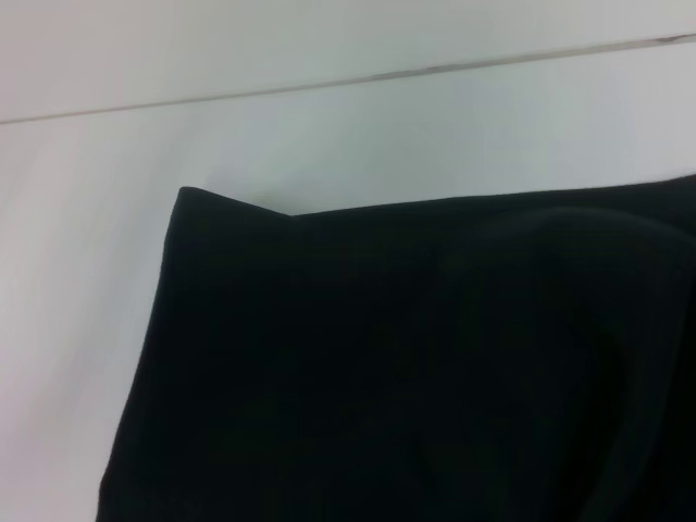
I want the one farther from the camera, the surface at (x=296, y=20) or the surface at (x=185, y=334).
the surface at (x=296, y=20)
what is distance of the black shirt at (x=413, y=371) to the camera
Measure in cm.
roughly 27.8cm
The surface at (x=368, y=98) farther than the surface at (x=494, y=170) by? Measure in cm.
roughly 5.5cm
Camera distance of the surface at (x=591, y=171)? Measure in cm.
roughly 27.9cm
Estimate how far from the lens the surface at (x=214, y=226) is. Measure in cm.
roughly 33.8cm
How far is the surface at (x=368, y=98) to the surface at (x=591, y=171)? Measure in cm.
roughly 13.0cm
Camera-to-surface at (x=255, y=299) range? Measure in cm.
roughly 32.2cm
